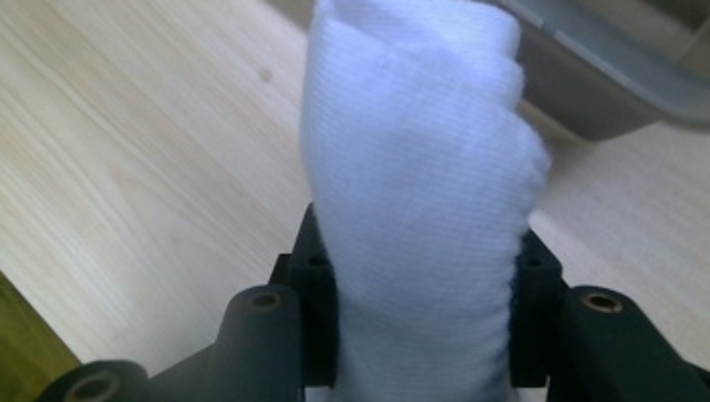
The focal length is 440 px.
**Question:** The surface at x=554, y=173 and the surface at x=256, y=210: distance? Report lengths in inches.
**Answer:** About 4.9 inches, straight-line.

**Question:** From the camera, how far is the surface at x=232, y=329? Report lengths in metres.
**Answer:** Approximately 0.065 metres.

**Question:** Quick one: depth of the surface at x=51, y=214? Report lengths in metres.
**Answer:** The surface at x=51, y=214 sits about 0.209 metres away.

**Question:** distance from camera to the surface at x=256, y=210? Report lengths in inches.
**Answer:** The camera is 7.5 inches from the surface at x=256, y=210.

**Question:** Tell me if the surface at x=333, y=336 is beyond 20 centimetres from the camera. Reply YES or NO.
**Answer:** NO

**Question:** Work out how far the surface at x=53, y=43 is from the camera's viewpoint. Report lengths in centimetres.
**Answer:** Looks like 21.6 centimetres.

